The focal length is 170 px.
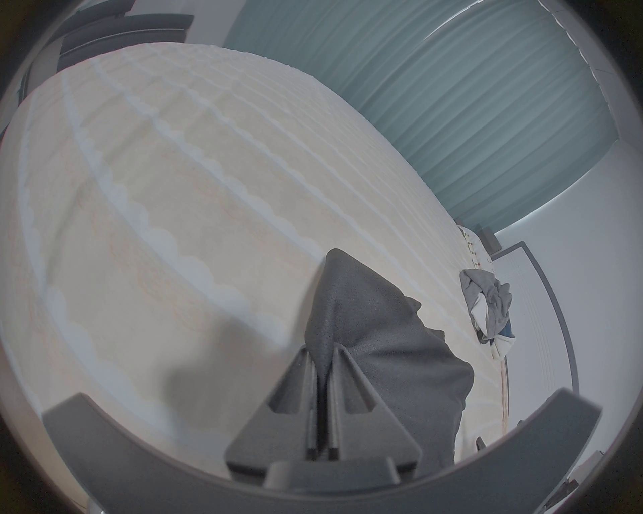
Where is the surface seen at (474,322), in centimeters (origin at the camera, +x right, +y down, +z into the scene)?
(45.7, 19.2, 38.8)

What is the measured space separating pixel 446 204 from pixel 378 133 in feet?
3.220

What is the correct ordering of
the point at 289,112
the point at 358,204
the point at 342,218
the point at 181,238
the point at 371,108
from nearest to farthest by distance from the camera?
the point at 181,238 < the point at 342,218 < the point at 358,204 < the point at 289,112 < the point at 371,108

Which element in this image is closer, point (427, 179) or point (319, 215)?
point (319, 215)

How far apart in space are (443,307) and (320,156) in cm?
34.9

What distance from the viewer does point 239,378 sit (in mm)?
79

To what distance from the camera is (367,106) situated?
3.487 ft

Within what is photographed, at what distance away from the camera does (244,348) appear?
0.291 feet

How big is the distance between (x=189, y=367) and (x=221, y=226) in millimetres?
93

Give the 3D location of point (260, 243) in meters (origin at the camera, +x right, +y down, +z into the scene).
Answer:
(-0.045, -0.010, 0.128)

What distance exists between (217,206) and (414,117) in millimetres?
1555

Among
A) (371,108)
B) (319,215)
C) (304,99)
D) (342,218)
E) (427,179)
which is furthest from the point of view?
(427,179)

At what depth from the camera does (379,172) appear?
1.319 ft

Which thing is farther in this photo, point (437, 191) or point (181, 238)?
point (437, 191)

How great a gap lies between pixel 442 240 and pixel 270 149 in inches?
23.07

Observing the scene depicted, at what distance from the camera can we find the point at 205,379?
6.9 cm

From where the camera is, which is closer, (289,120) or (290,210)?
(290,210)

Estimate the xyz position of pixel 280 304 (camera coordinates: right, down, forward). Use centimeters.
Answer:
(-2.7, 3.3, 11.7)

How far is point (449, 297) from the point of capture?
32.6cm

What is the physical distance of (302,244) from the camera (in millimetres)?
152

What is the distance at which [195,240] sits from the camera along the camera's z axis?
9.9 centimetres

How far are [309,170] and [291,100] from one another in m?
0.276

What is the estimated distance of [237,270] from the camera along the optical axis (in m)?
0.109
